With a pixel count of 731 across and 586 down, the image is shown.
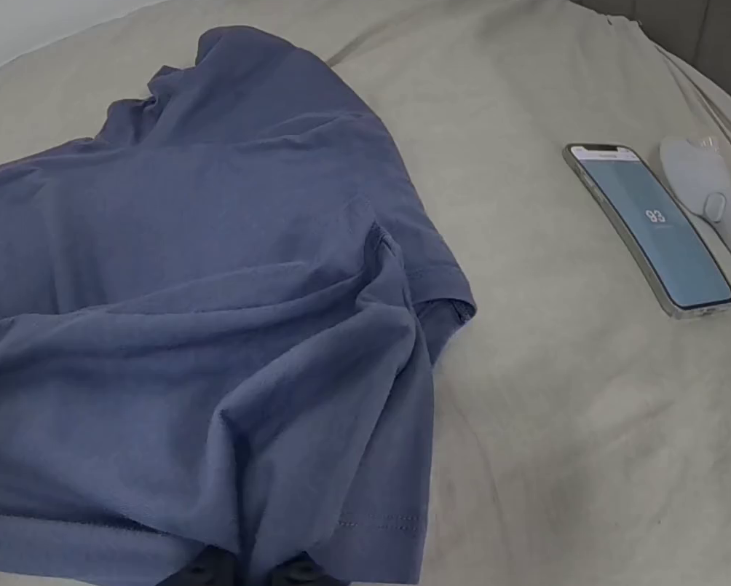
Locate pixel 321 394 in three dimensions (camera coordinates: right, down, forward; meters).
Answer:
(-0.015, 0.034, 0.137)

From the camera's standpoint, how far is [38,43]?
797 millimetres

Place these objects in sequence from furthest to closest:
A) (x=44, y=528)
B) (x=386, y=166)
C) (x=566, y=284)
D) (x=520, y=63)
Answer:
(x=520, y=63) → (x=386, y=166) → (x=566, y=284) → (x=44, y=528)

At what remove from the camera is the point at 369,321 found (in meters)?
0.15

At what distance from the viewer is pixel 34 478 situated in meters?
0.12

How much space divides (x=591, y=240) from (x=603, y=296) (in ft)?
0.13

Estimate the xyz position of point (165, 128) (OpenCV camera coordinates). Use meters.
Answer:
(-0.138, -0.128, 0.269)

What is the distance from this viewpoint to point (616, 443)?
0.15m

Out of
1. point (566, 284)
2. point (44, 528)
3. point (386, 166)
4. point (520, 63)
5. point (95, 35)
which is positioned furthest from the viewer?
point (95, 35)

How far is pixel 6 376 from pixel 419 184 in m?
0.25

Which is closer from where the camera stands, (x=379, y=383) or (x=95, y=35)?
(x=379, y=383)

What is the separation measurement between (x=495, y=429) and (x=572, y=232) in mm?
133

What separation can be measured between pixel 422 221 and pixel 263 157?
110mm

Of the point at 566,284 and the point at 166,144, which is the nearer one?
the point at 566,284

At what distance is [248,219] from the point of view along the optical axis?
214 mm

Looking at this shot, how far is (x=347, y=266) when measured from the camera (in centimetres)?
18.3

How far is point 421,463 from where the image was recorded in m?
0.14

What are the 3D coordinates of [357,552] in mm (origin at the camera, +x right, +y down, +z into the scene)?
(1, 83, 117)

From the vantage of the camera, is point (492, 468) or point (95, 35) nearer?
point (492, 468)

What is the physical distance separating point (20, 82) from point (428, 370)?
2.534 ft

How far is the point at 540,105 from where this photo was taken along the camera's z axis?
12.49 inches

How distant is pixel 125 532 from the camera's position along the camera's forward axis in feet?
0.37

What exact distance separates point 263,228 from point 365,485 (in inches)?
5.41
